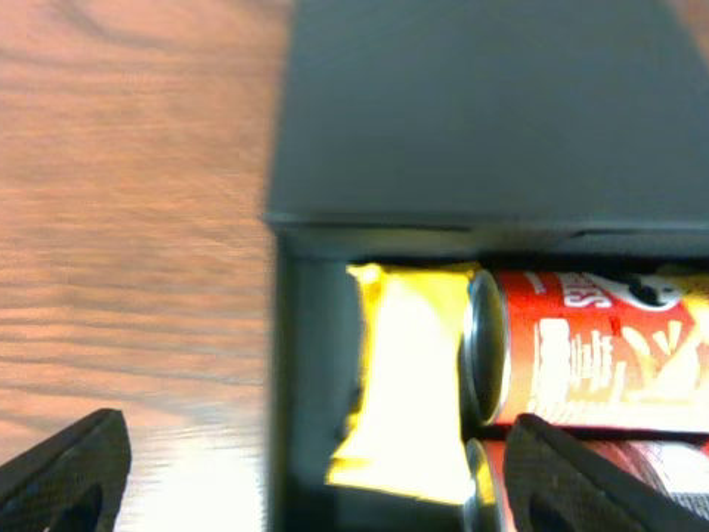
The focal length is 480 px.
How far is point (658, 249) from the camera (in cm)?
19.1
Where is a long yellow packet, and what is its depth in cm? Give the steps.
Position in the image: (396, 457)
Opposite edges: (398, 494), (404, 268)
Span in pixels = √((404 - 398)² + (494 - 268)²) = 226 px
Physical span ≈ 10.6 cm
Depth = focal length · physical span / span in pixels = 480 · 10.6 / 226 = 22.5 cm
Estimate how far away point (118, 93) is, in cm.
28.2
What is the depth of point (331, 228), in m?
0.184
